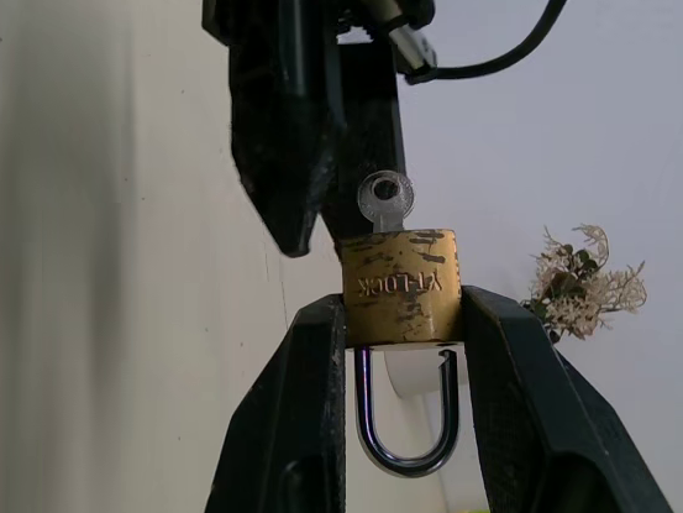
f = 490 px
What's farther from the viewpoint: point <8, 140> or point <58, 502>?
point <8, 140>
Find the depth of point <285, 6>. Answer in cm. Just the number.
9.3
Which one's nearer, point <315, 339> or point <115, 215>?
point <315, 339>
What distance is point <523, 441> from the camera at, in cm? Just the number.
6.5
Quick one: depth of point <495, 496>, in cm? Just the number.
7.5
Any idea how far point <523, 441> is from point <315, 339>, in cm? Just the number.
3.5
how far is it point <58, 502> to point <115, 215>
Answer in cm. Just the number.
11.2
